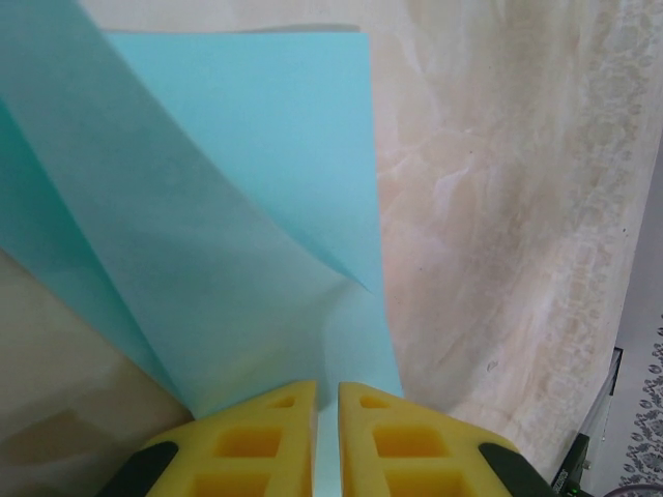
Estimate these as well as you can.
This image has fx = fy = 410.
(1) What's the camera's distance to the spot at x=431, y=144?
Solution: approx. 11.4 centimetres
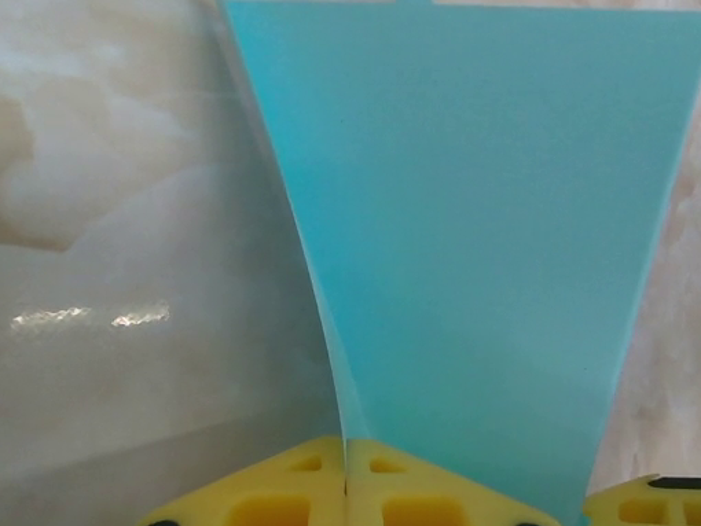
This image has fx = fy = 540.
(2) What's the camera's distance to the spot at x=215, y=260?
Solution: approx. 10.3 centimetres
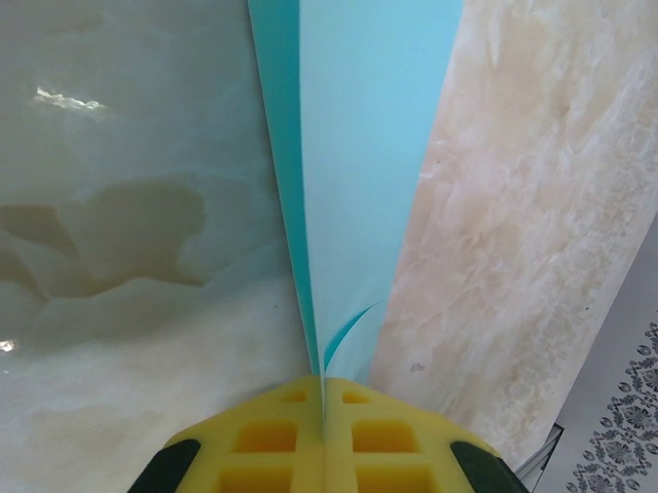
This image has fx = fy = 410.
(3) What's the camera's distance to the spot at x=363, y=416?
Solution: approx. 7.1 centimetres
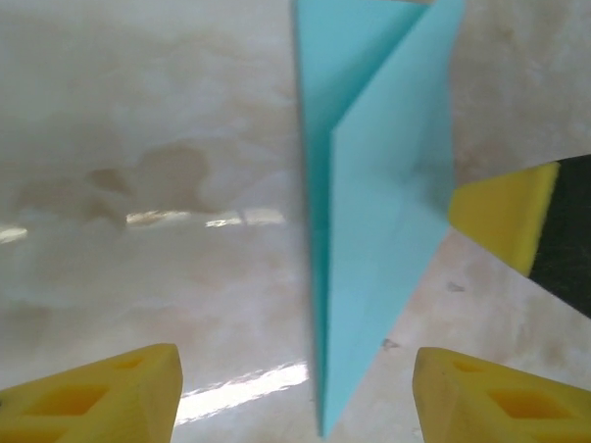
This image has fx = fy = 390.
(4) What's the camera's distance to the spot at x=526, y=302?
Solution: approx. 24.6 centimetres
